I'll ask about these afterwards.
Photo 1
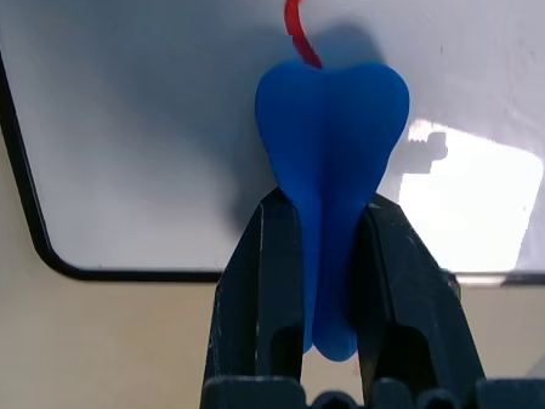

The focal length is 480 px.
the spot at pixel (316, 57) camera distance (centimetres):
11.7
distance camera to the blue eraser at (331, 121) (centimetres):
10.5
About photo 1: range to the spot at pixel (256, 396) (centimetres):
6.1
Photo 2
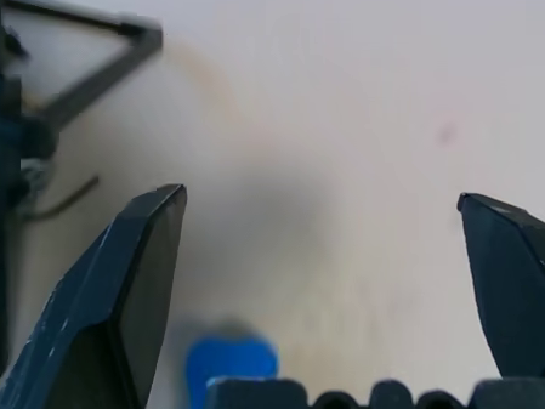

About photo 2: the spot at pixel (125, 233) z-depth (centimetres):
9.0
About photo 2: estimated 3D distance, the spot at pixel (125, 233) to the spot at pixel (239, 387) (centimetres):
3.9
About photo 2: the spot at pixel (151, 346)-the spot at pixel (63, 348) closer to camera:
spot at pixel (63, 348)
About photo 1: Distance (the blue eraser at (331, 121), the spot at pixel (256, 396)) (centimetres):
6.3
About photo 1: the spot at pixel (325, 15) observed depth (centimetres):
11.2
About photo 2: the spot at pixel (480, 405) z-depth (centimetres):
6.4
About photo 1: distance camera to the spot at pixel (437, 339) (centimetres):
7.8
